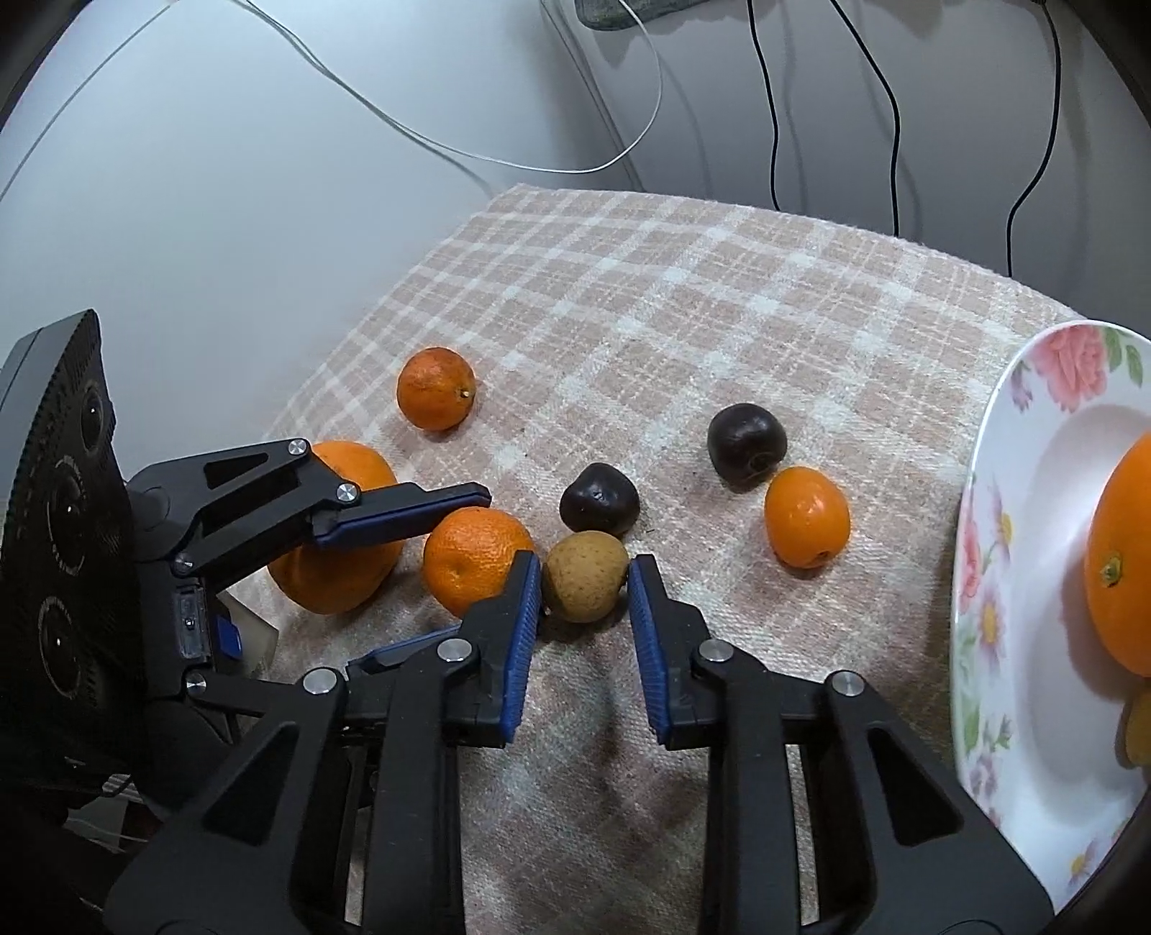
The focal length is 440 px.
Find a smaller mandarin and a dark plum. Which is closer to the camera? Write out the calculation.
Smaller mandarin: at (436, 390), depth ≈ 18.8 cm
Dark plum: at (600, 498), depth ≈ 13.2 cm
Comparison: 13.2 < 18.8
Closer to the camera: dark plum
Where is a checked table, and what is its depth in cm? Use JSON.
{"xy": [754, 303], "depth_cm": 17.0}
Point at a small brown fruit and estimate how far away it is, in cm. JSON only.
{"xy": [585, 576], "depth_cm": 11.6}
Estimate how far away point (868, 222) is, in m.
0.304
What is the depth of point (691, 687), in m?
0.071
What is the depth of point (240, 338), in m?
0.278
